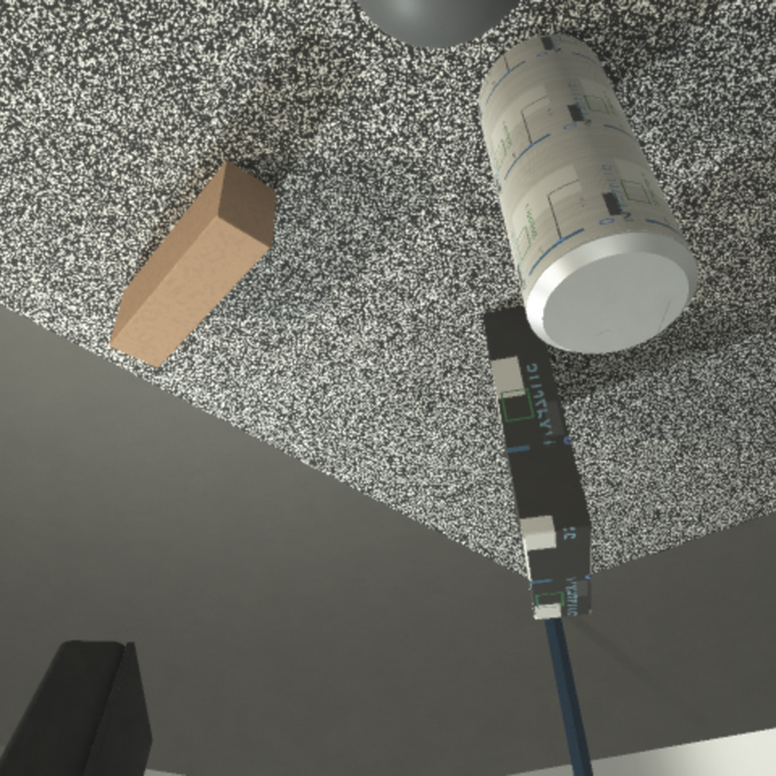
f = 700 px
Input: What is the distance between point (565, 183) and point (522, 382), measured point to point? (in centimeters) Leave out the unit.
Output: 16.3
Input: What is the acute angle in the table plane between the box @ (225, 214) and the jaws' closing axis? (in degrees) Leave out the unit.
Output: 51
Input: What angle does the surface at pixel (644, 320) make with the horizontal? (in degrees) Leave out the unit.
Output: 0
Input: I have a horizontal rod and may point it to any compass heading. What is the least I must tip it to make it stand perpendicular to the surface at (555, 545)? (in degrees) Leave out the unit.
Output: 90
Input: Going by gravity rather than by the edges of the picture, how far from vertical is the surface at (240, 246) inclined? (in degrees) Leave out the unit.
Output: 90
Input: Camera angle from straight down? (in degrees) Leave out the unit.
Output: 51
